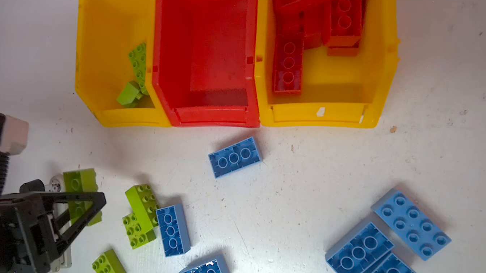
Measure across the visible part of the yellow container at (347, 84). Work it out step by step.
True span ≈ 12.1 cm
Edges: (256, 33), (396, 35)
Span in pixels = √((396 − 256)² + (35 − 33)²) = 140 px
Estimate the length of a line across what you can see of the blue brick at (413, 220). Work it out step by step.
True span ≈ 3.2 cm
Edges: (399, 236), (422, 212)
Span in pixels = √((422 − 399)² + (236 − 212)²) = 33 px
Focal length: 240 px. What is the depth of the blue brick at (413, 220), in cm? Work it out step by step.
Distance = focal length × true span / span in pixels = 240 × 3.2 / 33 = 23.3 cm
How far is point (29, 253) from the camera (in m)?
0.211
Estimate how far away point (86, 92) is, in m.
0.332
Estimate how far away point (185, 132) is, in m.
0.358
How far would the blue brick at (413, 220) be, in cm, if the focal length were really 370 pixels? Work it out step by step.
Distance = focal length × true span / span in pixels = 370 × 3.2 / 33 = 35.9 cm
